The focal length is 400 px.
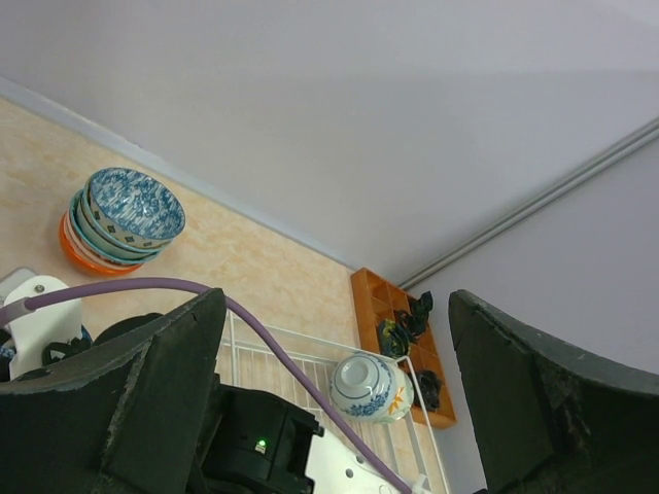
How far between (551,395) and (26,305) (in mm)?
288

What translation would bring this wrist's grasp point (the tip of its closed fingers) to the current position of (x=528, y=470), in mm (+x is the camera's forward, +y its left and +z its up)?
(-62, -41, -30)

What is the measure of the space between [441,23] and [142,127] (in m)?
0.535

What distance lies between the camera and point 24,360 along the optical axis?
0.838ft

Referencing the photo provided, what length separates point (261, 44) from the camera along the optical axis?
0.627 meters

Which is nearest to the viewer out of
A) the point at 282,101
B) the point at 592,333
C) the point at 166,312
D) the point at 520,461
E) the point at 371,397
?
the point at 520,461

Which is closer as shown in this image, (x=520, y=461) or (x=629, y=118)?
(x=520, y=461)

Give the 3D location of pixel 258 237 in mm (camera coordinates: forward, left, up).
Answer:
(860, 162, 22)

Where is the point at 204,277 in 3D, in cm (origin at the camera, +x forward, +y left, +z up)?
(68.8, 22.3, -5.1)

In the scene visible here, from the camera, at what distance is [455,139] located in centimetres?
83.6

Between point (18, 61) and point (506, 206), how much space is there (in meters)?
1.022

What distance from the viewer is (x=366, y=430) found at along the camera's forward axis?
0.769 m

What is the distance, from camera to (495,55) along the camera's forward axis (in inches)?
27.72

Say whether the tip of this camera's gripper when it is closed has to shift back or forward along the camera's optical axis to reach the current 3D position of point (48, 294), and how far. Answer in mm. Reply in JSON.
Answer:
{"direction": "forward", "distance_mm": 104}

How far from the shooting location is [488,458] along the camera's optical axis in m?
0.110

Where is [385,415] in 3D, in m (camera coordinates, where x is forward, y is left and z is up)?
(0.661, -0.084, -0.277)

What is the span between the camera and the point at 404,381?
2.325 feet

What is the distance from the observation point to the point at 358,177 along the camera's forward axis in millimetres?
873

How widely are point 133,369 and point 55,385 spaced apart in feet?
0.063

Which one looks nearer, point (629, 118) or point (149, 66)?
point (149, 66)

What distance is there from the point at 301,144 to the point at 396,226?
35.8 cm

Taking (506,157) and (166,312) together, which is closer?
(166,312)

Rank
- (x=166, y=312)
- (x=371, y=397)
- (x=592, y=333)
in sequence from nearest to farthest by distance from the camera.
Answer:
(x=166, y=312)
(x=371, y=397)
(x=592, y=333)

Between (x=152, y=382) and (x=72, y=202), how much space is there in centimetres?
48.0

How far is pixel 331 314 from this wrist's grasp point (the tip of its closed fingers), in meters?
0.757

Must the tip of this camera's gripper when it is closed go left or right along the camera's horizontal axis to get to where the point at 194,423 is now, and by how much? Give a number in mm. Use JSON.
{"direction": "left", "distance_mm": 42}

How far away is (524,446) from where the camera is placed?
0.089m
